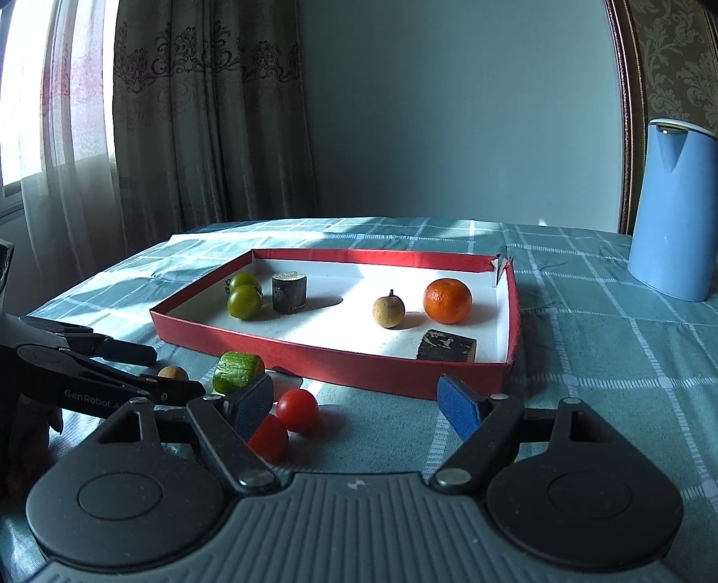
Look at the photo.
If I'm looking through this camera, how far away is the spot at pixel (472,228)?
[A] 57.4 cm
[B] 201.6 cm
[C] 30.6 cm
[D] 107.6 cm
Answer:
[A] 57.4 cm
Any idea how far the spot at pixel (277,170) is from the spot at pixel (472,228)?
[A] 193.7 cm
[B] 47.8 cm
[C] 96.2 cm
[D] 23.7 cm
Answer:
[C] 96.2 cm
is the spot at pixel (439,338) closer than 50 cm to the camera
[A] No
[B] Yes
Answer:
[B] Yes
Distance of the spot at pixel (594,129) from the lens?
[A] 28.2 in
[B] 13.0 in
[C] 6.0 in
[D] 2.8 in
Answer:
[A] 28.2 in
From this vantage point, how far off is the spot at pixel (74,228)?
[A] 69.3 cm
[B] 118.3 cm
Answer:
[A] 69.3 cm
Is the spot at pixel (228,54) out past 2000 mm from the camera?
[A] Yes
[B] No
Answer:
[B] No
